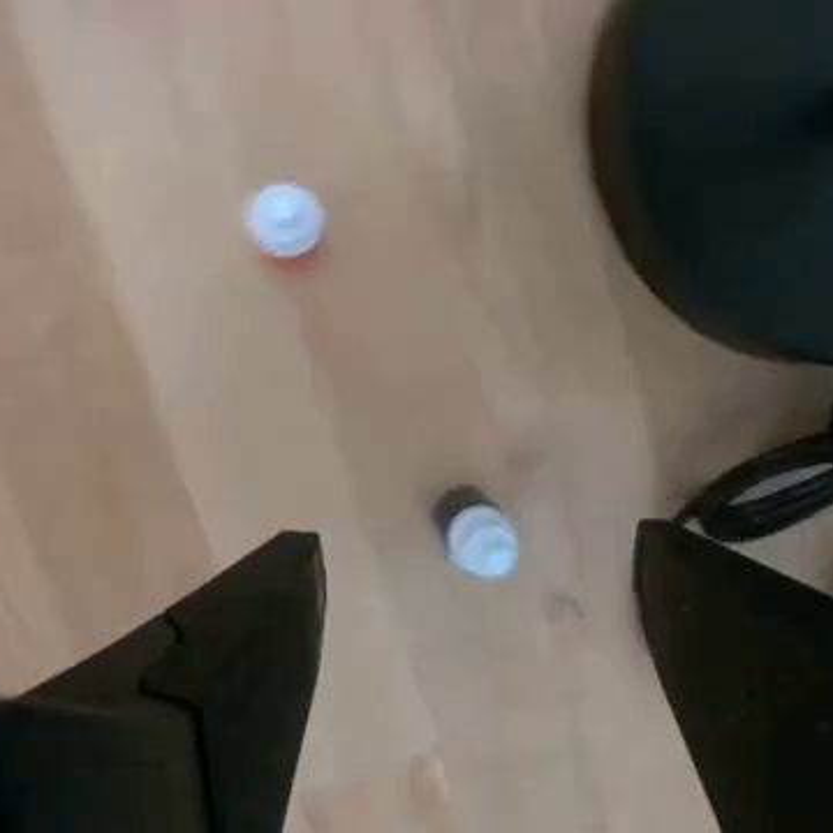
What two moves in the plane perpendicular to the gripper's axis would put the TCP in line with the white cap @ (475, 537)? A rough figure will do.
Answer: You'd move 1 cm right and 4 cm down.
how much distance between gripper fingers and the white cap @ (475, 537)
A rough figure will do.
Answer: I'd put it at 8 cm.
